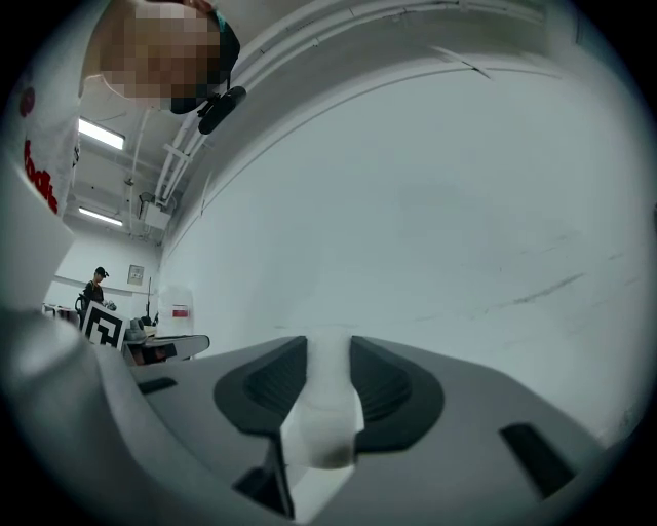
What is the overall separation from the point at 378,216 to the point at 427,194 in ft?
0.493

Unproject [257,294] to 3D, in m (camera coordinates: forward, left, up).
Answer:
(0.608, 0.299, -0.139)

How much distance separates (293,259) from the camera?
543mm

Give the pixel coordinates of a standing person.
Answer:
(97, 284)

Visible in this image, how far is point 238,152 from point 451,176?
1752mm

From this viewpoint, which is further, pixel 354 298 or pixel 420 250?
pixel 354 298

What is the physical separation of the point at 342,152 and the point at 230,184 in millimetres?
973

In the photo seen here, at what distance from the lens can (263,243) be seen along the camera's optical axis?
2.118 feet

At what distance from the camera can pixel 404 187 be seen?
1.295 ft

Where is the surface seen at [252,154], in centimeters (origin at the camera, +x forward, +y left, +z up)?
(94.4, 56.5, 78.8)

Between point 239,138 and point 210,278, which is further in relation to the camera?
point 239,138

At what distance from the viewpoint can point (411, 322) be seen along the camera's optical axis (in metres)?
0.329

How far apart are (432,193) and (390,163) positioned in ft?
0.559

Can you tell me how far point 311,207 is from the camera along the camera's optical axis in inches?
21.60

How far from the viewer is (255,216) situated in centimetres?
72.7

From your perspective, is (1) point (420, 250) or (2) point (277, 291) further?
(2) point (277, 291)

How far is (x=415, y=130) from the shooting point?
40.2 centimetres

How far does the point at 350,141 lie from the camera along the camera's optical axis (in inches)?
20.70
